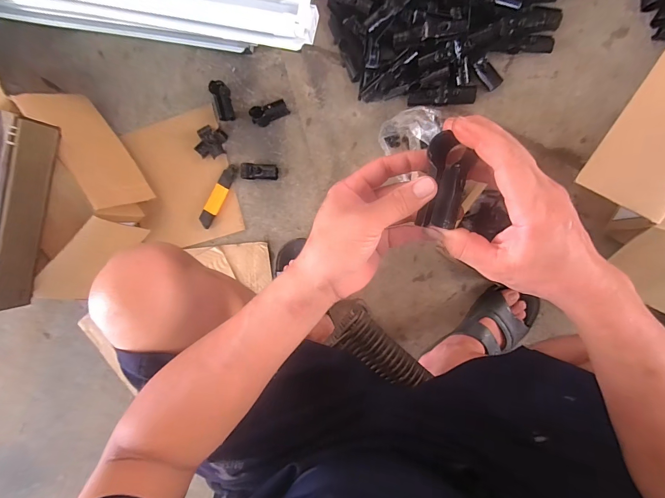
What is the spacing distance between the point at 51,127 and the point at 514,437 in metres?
0.926

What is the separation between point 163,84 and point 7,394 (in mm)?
961

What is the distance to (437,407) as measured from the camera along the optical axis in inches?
16.47

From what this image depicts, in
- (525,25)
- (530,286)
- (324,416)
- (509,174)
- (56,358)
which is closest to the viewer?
(509,174)

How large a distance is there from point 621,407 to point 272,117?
719mm

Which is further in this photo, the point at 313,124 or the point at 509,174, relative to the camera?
the point at 313,124

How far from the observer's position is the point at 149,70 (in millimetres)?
771

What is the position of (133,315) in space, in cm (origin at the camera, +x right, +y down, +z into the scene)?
(-20.1, 6.7, 33.3)

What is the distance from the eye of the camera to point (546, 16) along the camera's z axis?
0.618m

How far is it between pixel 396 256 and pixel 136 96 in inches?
28.19

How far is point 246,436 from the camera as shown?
40.9 centimetres

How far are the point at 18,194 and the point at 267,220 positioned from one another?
463 millimetres

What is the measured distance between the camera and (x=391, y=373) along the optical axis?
52.1 cm

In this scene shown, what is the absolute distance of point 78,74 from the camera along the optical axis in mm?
802

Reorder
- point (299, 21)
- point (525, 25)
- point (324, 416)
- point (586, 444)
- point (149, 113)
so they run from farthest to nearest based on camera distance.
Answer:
point (149, 113) > point (525, 25) > point (299, 21) > point (324, 416) > point (586, 444)

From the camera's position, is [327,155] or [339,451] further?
[327,155]

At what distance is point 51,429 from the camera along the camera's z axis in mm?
936

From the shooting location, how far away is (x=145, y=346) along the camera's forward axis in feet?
1.133

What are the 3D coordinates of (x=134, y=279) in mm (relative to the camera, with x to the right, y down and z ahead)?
(-200, 31, 332)

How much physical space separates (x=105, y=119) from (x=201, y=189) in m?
0.287

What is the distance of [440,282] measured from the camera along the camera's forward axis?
69.0 cm

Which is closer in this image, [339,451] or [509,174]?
[509,174]

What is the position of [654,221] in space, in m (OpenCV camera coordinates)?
(0.491, -0.042, 0.502)
